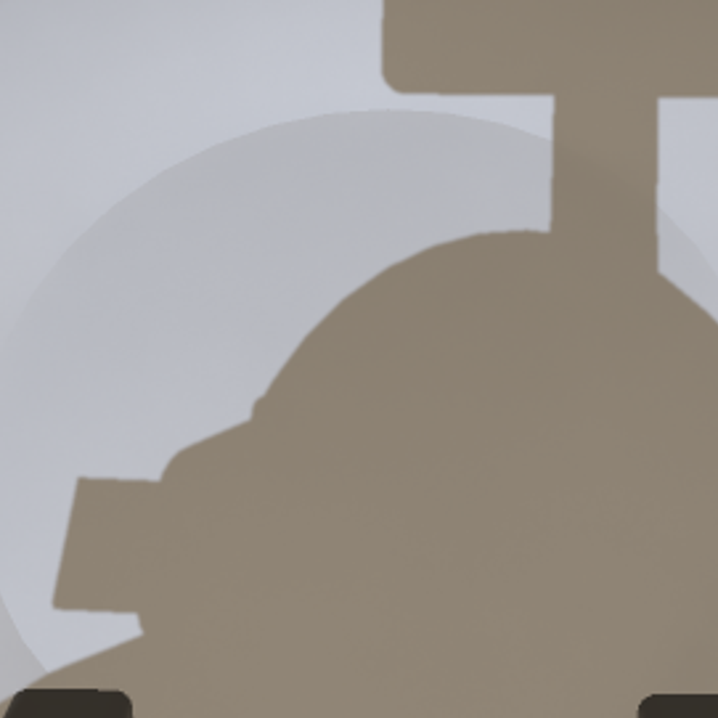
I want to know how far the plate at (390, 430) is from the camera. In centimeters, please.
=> 19.6 cm.
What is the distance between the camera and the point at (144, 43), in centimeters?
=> 23.4 cm.
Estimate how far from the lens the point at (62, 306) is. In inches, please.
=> 8.4 in.
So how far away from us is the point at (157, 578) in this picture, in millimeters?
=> 187 mm.
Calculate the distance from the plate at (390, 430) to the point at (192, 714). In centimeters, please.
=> 5.1 cm.
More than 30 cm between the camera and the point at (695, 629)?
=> No.
